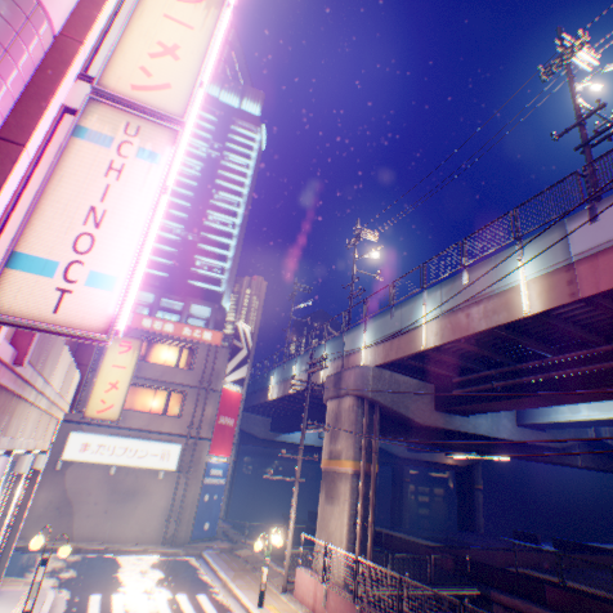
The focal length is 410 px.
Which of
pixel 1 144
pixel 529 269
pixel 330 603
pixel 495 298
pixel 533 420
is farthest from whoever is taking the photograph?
pixel 533 420

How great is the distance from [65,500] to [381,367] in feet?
61.3

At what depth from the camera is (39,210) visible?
528cm

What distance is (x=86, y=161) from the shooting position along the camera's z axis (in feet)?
18.6

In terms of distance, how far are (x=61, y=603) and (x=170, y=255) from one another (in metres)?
48.4

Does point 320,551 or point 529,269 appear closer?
point 529,269

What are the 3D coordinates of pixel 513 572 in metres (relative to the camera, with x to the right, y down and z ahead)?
(9.97, 12.60, 20.47)

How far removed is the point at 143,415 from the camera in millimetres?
26776

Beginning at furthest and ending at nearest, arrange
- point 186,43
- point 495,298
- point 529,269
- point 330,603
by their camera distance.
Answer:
point 330,603
point 495,298
point 529,269
point 186,43

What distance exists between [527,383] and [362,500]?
27.4ft

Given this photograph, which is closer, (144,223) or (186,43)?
(144,223)

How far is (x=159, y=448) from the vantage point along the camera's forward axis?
1039 inches

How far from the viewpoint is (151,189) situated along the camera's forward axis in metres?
5.91

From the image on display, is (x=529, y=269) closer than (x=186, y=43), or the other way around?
(x=186, y=43)

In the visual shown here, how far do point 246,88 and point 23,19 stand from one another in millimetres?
78097

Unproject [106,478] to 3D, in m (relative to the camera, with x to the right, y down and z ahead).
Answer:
(-11.24, 9.55, 25.22)

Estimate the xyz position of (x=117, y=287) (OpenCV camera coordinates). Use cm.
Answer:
(-237, -27, 539)

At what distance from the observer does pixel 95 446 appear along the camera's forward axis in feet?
82.8

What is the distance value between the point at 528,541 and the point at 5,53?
178 feet

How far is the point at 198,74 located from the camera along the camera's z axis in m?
6.80

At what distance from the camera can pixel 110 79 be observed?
242 inches

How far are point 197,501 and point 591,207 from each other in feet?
85.8

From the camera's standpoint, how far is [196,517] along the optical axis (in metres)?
26.8
